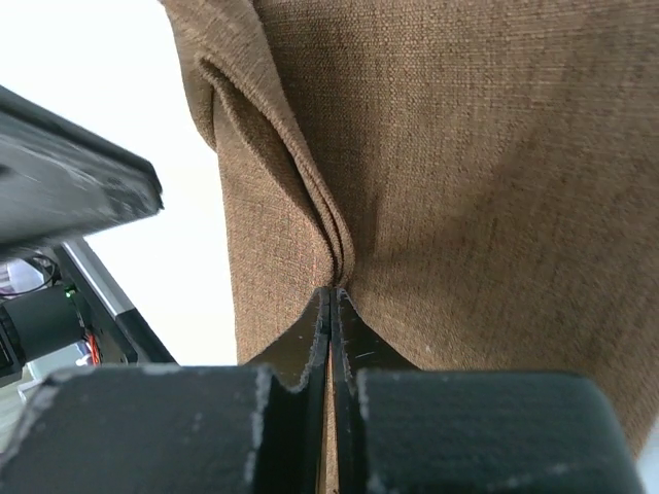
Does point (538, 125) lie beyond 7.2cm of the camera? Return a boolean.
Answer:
true
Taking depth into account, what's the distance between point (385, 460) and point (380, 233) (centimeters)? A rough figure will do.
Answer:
about 12cm
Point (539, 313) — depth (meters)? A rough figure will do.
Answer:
about 0.12m
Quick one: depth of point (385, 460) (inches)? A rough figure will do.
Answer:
about 1in
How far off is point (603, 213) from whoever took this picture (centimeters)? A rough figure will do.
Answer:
about 10cm
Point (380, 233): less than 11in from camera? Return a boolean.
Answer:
true
